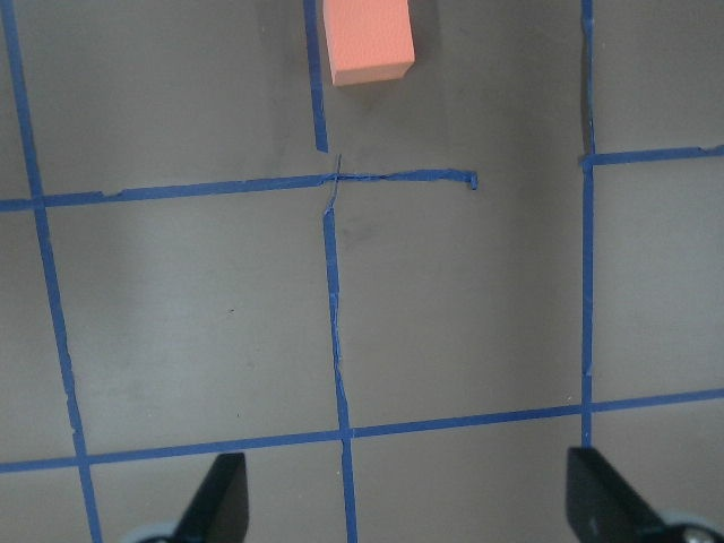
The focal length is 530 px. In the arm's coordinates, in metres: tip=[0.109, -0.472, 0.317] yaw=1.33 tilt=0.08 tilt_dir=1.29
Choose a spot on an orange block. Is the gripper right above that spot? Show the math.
Orange block: pixel (370, 45)
Going straight down, the gripper lands at: (352, 299)
Offset right in the picture ≈ 0.015 m
Offset up in the picture ≈ 0.200 m
Picture right, in the arm's axes = (cos(yaw), sin(yaw)) = (cos(1.33), sin(1.33)) = (0.238, 0.971)
Picture up, in the arm's axes = (-sin(yaw), cos(yaw)) = (-0.971, 0.238)
Move = offset right × picture right + offset up × picture up = 0.015 × (0.238, 0.971) + 0.200 × (-0.971, 0.238) = (-0.191, 0.062) m
New position = tip + move = (0.109, -0.472) + (-0.191, 0.062) = (-0.082, -0.410) m
Length of the move = √((-0.191)² + 0.062²) = 0.201 m
Lined up (within 0.02 m)? 0.201 ≥ 0.02, so no
